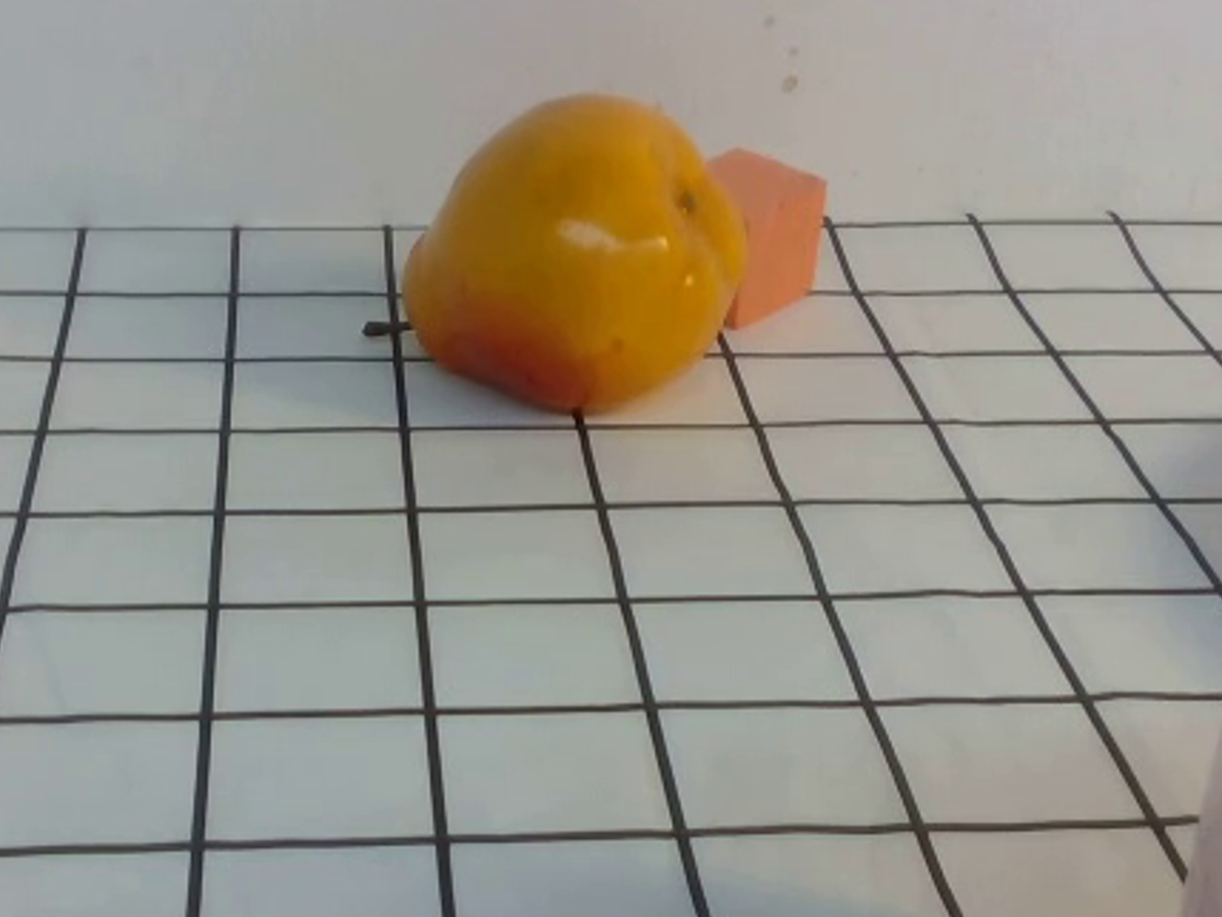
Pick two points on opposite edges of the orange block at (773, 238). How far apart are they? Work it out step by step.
Actual span ≈ 4.4 cm
Edge pixels: (765, 158), (781, 305)
Span in the image = √((781 − 765)² + (305 − 158)²) = 148 px
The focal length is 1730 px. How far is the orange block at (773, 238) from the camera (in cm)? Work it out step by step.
Depth = focal length × actual span ÷ span in the image = 1730 × 4.4 ÷ 148 = 51.4 cm
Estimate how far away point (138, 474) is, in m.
0.454
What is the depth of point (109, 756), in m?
0.368
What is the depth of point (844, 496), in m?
0.458
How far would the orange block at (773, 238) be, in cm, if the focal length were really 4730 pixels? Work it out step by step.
Depth = focal length × actual span ÷ span in the image = 4730 × 4.4 ÷ 148 = 140.6 cm
